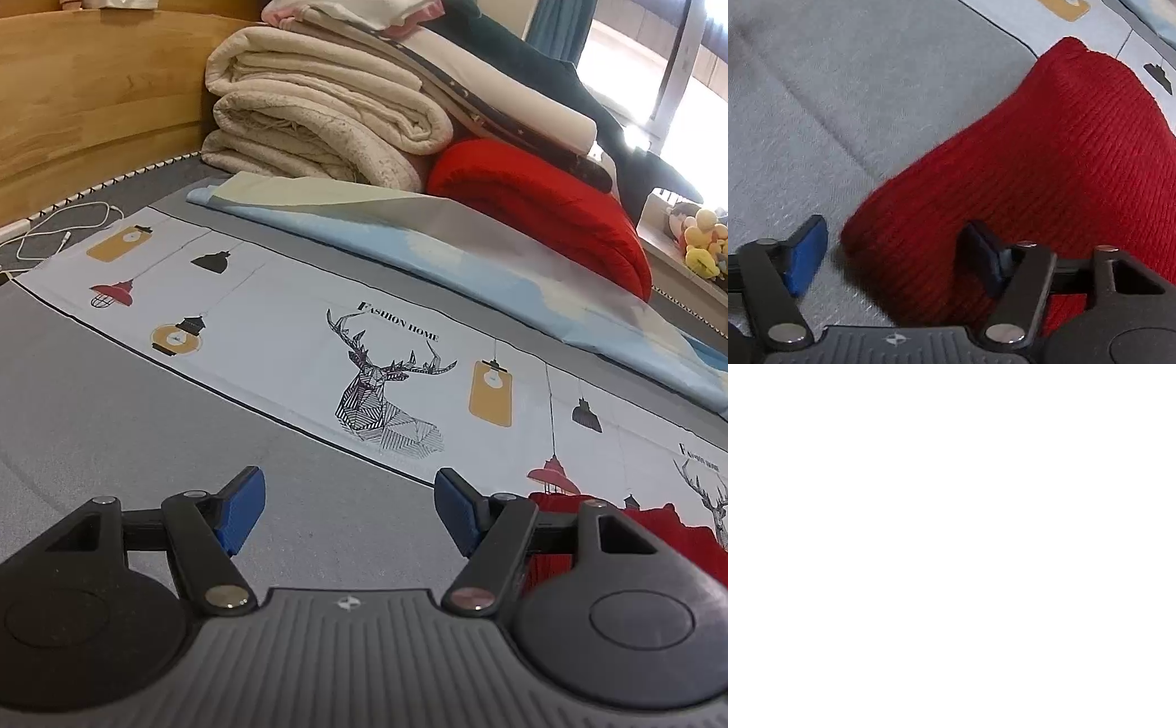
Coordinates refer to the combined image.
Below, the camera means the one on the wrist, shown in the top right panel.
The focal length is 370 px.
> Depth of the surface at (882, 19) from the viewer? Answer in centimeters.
27.2 centimeters.
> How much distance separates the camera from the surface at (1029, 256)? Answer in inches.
3.7 inches.
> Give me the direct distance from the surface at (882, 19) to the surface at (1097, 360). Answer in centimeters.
28.2 centimeters.
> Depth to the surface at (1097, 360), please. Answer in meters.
0.054 meters.
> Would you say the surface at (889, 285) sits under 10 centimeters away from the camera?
Nope.
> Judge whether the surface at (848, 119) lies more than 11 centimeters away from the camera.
Yep.
